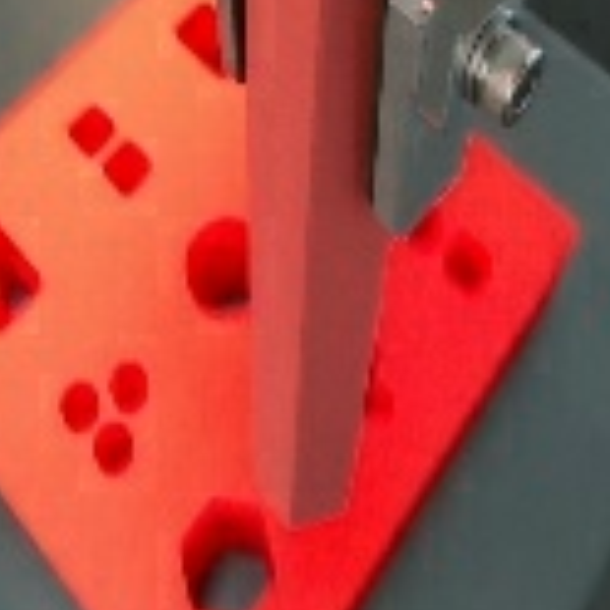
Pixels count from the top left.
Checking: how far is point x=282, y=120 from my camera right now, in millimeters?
142 mm
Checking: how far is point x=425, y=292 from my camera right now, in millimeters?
331 mm
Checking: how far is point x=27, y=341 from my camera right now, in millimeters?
318 mm
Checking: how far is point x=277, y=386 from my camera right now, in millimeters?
195 mm
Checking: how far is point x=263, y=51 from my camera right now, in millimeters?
138 mm
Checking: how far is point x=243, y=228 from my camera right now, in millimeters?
346 mm
